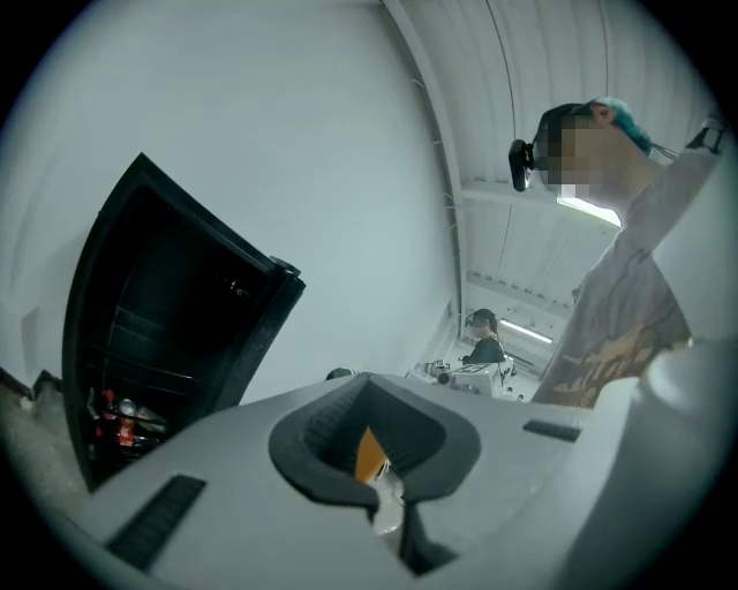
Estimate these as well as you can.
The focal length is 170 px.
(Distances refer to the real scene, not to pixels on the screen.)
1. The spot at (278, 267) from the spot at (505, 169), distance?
roughly 200.6 centimetres
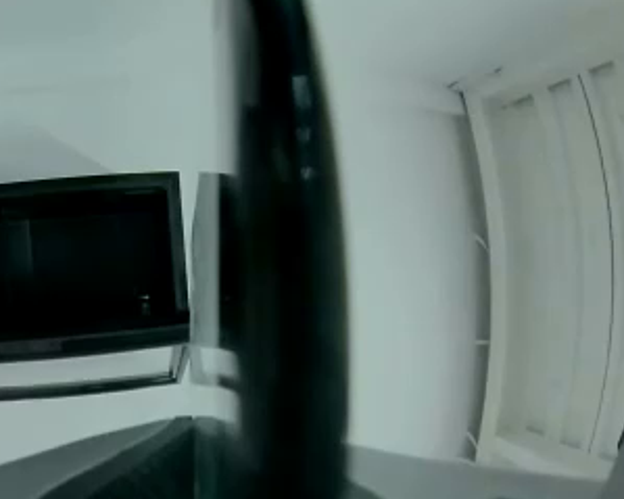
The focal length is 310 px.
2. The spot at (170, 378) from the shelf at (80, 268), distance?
roughly 45.0 centimetres
